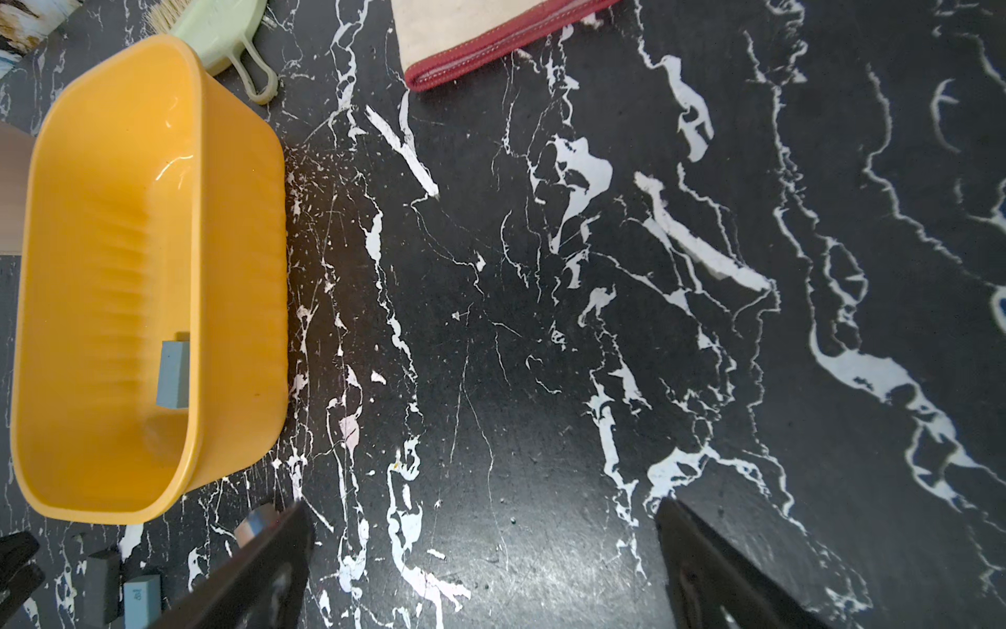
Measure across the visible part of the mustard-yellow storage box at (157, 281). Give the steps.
Actual size ≈ 23.9 cm
Edge pixels: (142, 522), (173, 37)
Size in pixels = √((173 − 142)² + (522 − 37)²) = 486 px
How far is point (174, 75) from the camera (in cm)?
21.7
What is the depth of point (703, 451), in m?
0.153
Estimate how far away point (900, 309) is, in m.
0.135
